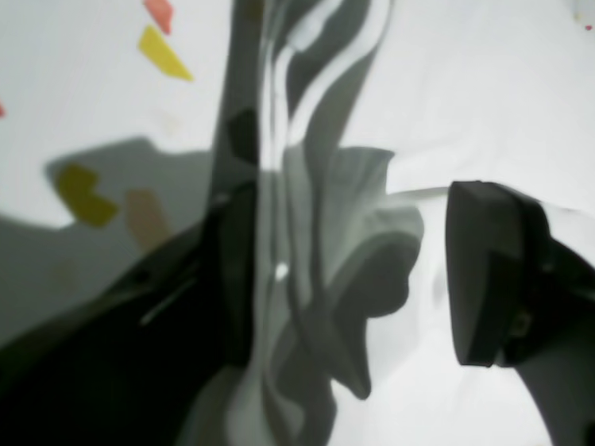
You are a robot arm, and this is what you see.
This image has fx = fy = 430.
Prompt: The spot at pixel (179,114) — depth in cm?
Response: 10.1 centimeters

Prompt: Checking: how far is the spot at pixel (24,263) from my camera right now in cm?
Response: 8.6 centimeters

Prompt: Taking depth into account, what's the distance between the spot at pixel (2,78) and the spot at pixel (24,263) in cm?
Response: 3.2 centimeters

